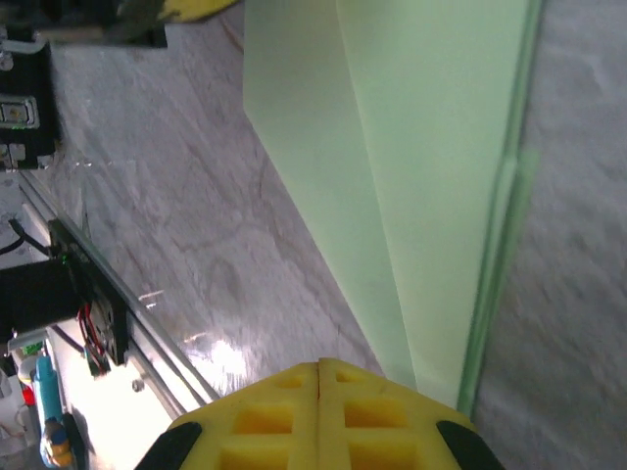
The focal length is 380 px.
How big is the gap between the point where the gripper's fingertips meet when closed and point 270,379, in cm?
1.7

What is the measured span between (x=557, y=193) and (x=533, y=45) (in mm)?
30

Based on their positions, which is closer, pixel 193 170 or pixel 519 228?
pixel 519 228

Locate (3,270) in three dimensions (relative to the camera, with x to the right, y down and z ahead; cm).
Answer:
(-27.3, 3.1, 33.2)

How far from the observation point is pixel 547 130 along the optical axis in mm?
77

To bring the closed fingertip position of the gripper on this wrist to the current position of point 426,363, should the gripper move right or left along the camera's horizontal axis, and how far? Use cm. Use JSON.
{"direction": "right", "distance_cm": 3.1}

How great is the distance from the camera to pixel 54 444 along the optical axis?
58.9 cm

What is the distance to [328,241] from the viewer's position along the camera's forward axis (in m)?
0.13

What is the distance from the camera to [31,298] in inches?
13.03

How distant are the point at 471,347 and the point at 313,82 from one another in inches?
3.50

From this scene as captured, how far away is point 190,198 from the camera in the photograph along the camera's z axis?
192mm

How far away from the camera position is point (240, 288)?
0.17 m

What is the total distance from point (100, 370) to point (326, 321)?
308mm

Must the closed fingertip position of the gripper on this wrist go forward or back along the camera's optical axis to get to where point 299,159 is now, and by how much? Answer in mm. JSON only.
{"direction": "forward", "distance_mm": 37}

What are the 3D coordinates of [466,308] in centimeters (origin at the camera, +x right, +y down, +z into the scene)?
(3.9, 1.9, 9.7)

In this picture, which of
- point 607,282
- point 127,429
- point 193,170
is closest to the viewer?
point 607,282

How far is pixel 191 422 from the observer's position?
0.06 m

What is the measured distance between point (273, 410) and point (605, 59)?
88mm

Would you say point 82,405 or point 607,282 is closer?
point 607,282

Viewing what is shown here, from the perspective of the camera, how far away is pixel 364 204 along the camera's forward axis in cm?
11.4

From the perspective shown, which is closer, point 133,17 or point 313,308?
point 133,17

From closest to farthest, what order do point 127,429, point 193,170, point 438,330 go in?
1. point 438,330
2. point 193,170
3. point 127,429

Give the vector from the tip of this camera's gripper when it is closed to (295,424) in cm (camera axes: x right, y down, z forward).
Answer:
(-0.4, -0.4, -2.9)

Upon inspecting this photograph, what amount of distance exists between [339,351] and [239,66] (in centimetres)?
11.1

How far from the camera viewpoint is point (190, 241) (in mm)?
202

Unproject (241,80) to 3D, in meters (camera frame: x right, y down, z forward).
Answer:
(-0.028, -0.058, 0.144)

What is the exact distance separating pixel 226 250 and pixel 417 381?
0.335 feet
